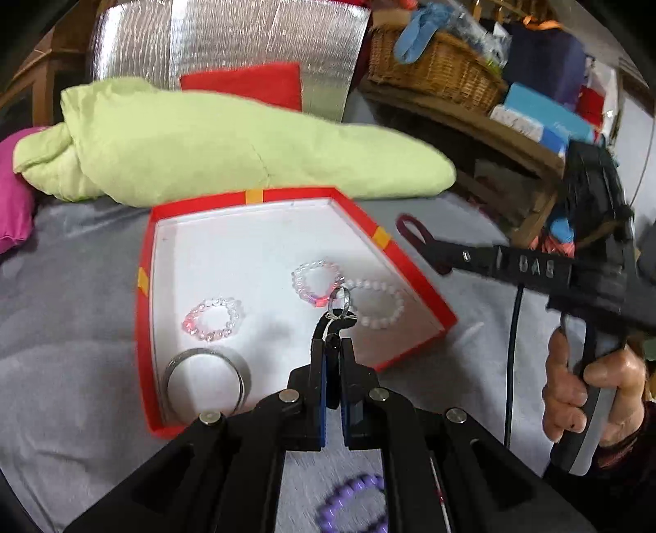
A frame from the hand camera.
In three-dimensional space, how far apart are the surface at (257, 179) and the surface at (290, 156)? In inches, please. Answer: 2.4 in
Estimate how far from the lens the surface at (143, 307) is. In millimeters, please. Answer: 171 mm
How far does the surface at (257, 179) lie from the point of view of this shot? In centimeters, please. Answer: 33.2 cm
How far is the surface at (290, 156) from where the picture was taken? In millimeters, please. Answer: 338 mm
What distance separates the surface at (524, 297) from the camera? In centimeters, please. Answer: 33.0 cm
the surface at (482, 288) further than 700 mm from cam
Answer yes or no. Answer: no
